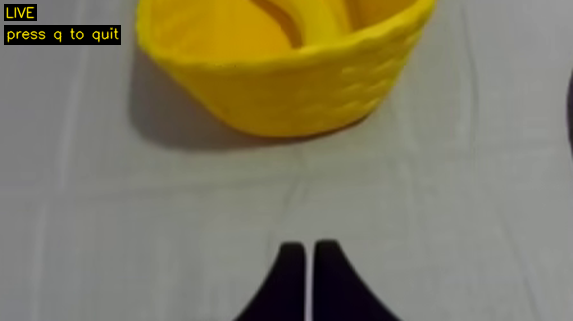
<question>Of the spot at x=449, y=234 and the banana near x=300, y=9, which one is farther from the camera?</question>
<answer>The banana near x=300, y=9 is more distant.</answer>
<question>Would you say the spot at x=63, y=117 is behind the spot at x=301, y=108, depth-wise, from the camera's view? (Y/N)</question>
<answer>Y</answer>
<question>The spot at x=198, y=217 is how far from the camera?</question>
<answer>Its depth is about 35.6 centimeters.</answer>
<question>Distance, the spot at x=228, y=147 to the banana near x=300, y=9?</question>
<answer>I get 12.6 centimeters.</answer>
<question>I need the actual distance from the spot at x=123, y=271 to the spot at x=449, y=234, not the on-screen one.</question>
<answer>It's about 23.4 centimeters.</answer>
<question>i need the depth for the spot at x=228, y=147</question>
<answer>I'd estimate 38.0 centimeters.</answer>
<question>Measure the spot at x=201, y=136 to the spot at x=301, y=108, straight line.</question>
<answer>Estimated: 10.1 centimeters.</answer>
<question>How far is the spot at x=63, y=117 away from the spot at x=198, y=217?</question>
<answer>Approximately 16.8 centimeters.</answer>
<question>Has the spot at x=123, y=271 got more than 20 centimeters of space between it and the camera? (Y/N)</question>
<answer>Y</answer>
